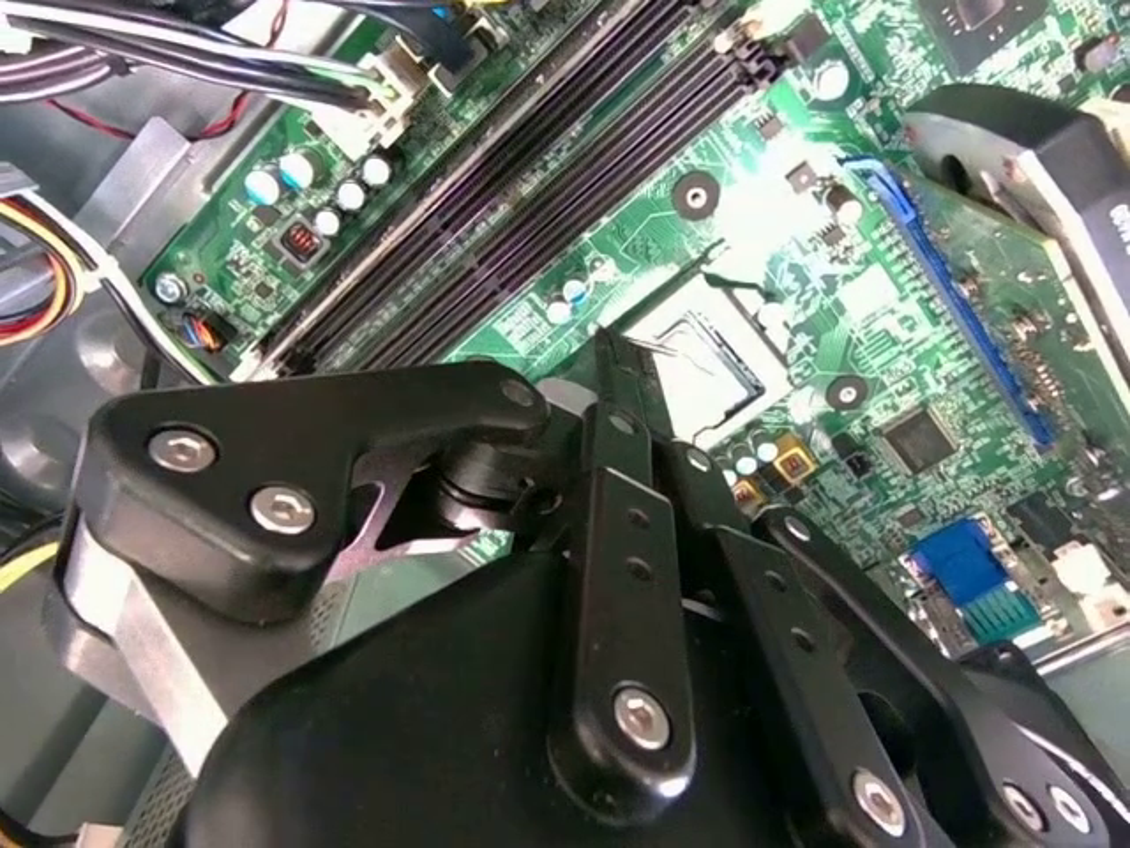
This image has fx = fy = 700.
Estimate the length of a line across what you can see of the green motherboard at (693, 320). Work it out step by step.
Physical span ≈ 16.1 cm
Edges: (350, 320), (1092, 320)
Span in pixels = 1092 - 350 = 742 px
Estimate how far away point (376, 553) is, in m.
0.10
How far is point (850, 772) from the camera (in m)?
0.07
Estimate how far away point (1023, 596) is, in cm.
21.3
